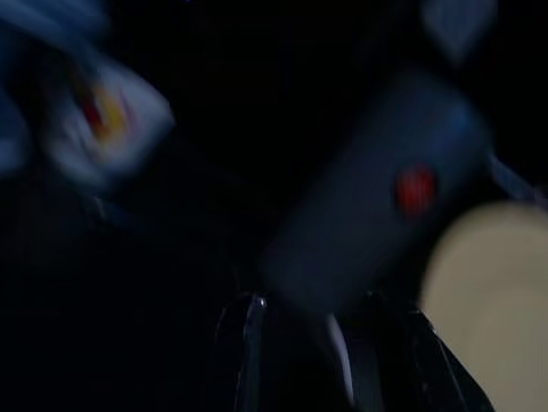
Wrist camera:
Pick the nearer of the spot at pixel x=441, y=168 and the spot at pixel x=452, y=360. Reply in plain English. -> The spot at pixel x=452, y=360, I think.
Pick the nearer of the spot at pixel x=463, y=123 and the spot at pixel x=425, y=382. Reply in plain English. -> The spot at pixel x=425, y=382, I think.
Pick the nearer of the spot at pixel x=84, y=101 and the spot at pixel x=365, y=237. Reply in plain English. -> The spot at pixel x=84, y=101, I think.
